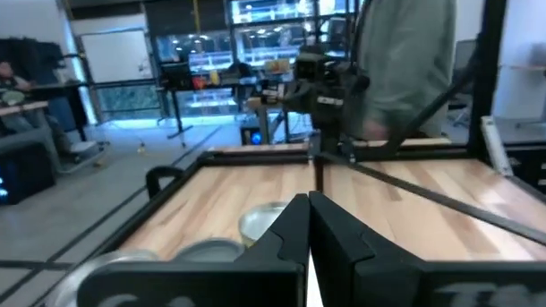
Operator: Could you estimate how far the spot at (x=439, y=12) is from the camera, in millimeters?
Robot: roughly 795mm
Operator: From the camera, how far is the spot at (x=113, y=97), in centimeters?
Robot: roughly 517cm
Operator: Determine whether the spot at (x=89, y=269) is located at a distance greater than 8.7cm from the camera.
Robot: yes
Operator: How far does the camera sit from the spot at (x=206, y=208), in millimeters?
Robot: roughly 597mm
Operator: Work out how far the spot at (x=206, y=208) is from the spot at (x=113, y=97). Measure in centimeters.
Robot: roughly 542cm
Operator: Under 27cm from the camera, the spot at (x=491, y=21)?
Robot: no
